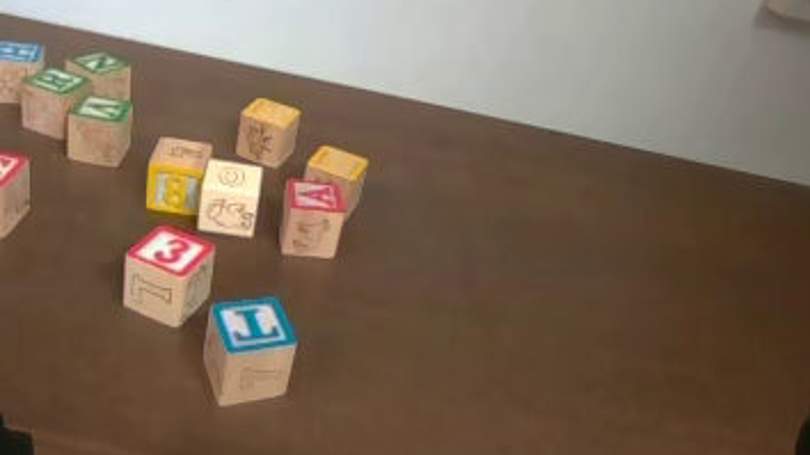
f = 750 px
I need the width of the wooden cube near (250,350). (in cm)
4.1 centimetres.

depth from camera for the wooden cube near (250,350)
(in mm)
298 millimetres.

